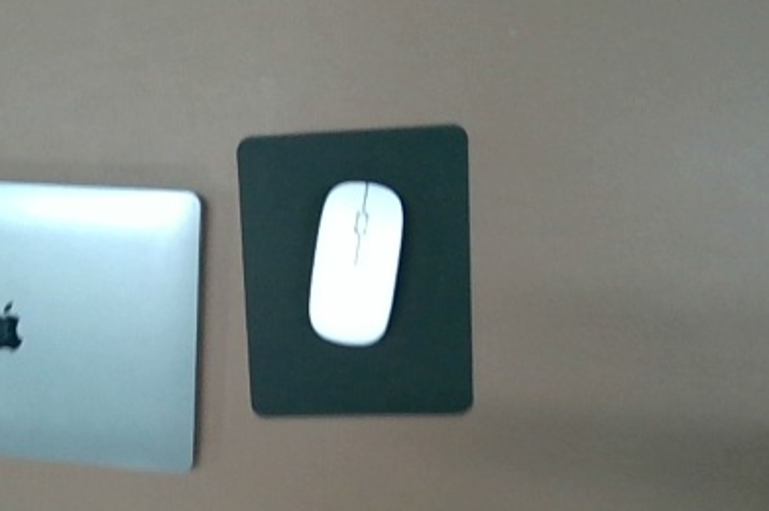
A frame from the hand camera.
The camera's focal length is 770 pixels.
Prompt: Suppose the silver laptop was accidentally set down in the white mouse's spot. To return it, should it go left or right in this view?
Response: left

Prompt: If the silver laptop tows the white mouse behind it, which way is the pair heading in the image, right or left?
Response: left

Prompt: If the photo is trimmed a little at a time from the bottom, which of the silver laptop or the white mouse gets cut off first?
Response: the silver laptop

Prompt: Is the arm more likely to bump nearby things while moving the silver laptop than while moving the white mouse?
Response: yes

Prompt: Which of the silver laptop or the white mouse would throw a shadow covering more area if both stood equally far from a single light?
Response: the silver laptop

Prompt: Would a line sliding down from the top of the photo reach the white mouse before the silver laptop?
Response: yes

